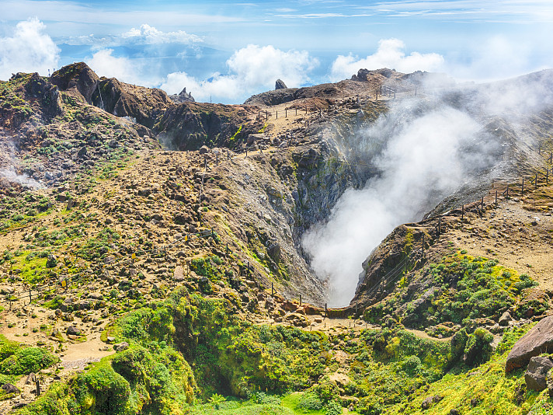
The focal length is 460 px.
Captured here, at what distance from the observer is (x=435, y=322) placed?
4942 cm

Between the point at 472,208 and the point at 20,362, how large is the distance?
58.4m

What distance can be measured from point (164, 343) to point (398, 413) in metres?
20.8

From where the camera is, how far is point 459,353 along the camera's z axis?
4264cm

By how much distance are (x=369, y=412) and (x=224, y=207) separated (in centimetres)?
3377

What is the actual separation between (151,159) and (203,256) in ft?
98.7

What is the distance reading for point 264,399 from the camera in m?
42.0

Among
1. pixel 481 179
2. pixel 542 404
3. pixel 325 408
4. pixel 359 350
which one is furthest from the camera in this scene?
pixel 481 179

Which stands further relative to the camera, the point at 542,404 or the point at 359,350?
the point at 359,350

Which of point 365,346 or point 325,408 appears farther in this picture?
point 365,346

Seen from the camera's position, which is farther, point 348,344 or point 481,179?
point 481,179

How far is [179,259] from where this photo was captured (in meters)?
50.2

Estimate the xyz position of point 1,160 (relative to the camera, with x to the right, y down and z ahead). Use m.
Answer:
(-43.00, -7.33, 71.02)

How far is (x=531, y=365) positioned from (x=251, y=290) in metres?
31.5

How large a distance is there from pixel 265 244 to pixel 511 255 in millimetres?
31492

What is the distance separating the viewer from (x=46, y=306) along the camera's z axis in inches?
1585

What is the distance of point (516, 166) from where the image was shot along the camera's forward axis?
79.5 m

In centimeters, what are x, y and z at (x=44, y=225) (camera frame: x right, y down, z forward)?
(-2839, 224, 5579)

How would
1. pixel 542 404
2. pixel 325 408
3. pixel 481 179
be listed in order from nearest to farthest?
1. pixel 542 404
2. pixel 325 408
3. pixel 481 179

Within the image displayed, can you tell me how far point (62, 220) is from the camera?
56.5 metres

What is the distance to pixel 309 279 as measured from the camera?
237 feet

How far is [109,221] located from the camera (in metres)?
54.5

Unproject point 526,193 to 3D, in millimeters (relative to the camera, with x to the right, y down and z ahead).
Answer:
(38365, -2079, 71236)
